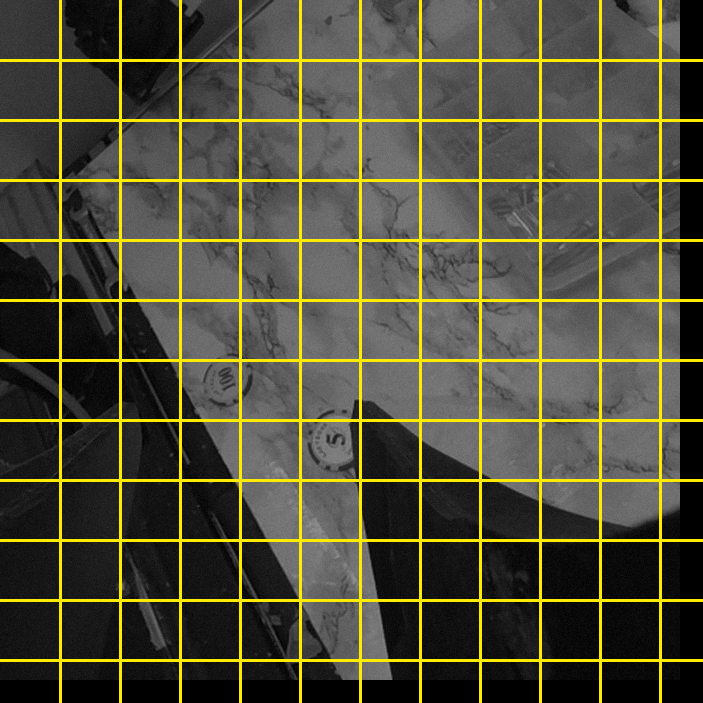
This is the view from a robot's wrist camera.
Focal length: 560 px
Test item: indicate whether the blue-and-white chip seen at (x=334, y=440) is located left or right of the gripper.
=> right
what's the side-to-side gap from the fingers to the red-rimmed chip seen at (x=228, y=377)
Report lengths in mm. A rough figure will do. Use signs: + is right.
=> -21
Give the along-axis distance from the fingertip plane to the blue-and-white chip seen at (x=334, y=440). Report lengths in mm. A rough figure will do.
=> 100
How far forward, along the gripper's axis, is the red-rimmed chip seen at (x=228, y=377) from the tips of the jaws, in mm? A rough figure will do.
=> 164
